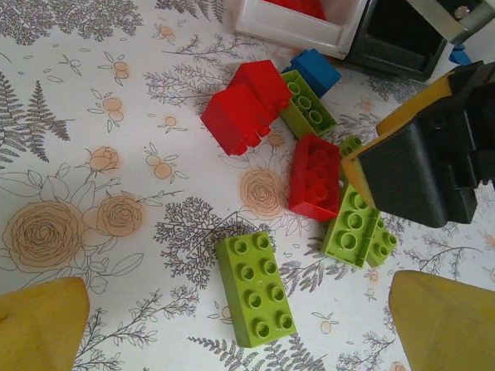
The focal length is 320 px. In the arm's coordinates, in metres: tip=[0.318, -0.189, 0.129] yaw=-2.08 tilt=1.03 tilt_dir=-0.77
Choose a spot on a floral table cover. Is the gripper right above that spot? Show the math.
Floral table cover: pixel (99, 180)
Spot straight below the gripper: (161, 324)
Error right in the picture: about -0.048 m
Error up in the picture: about 0.082 m
Picture right, in the arm's axes = (cos(yaw), sin(yaw)) = (cos(-2.08), sin(-2.08)) = (-0.487, -0.873)
Picture up, in the arm's axes = (-sin(yaw), cos(yaw)) = (0.873, -0.487)
Move = error right * picture right + error up * picture up = -0.048 * (-0.487, -0.873) + 0.082 * (0.873, -0.487) = (0.095, 0.002) m
Goal = tip + move = (0.318, -0.189) + (0.095, 0.002) = (0.413, -0.187) m
Length of the move = sqrt(0.095^2 + 0.002^2) = 0.095 m
Lined up (within 0.02 m)? 0.095 >= 0.02, so no
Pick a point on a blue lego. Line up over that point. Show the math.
Blue lego: pixel (321, 75)
Spot straight below the gripper: (161, 324)
Error right in the picture: about 0.115 m
Error up in the picture: about 0.202 m
Picture right, in the arm's axes = (cos(yaw), sin(yaw)) = (cos(-2.08), sin(-2.08)) = (-0.487, -0.873)
Picture up, in the arm's axes = (-sin(yaw), cos(yaw)) = (0.873, -0.487)
Move = error right * picture right + error up * picture up = 0.115 * (-0.487, -0.873) + 0.202 * (0.873, -0.487) = (0.120, -0.199) m
Goal = tip + move = (0.318, -0.189) + (0.120, -0.199) = (0.438, -0.388) m
Length of the move = sqrt(0.120^2 + (-0.199)^2) = 0.232 m
Lined up before moving (within 0.02 m)? 0.232 >= 0.02, so no
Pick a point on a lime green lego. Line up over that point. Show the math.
Lime green lego: pixel (257, 302)
Spot straight below the gripper: (161, 324)
Error right in the picture: about 0.052 m
Error up in the picture: about 0.011 m
Picture right, in the arm's axes = (cos(yaw), sin(yaw)) = (cos(-2.08), sin(-2.08)) = (-0.487, -0.873)
Picture up, in the arm's axes = (-sin(yaw), cos(yaw)) = (0.873, -0.487)
Move = error right * picture right + error up * picture up = 0.052 * (-0.487, -0.873) + 0.011 * (0.873, -0.487) = (-0.016, -0.051) m
Goal = tip + move = (0.318, -0.189) + (-0.016, -0.051) = (0.302, -0.240) m
Length of the move = sqrt((-0.016)^2 + (-0.051)^2) = 0.053 m
Lined up before moving (within 0.02 m)? 0.053 >= 0.02, so no
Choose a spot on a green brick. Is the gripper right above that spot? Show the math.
Green brick: pixel (350, 231)
Spot straight below the gripper: (161, 324)
Error right in the picture: about 0.134 m
Error up in the picture: about 0.066 m
Picture right, in the arm's axes = (cos(yaw), sin(yaw)) = (cos(-2.08), sin(-2.08)) = (-0.487, -0.873)
Picture up, in the arm's axes = (-sin(yaw), cos(yaw)) = (0.873, -0.487)
Move = error right * picture right + error up * picture up = 0.134 * (-0.487, -0.873) + 0.066 * (0.873, -0.487) = (-0.008, -0.149) m
Goal = tip + move = (0.318, -0.189) + (-0.008, -0.149) = (0.310, -0.338) m
Length of the move = sqrt((-0.008)^2 + (-0.149)^2) = 0.149 m
Lined up (within 0.02 m)? 0.149 >= 0.02, so no
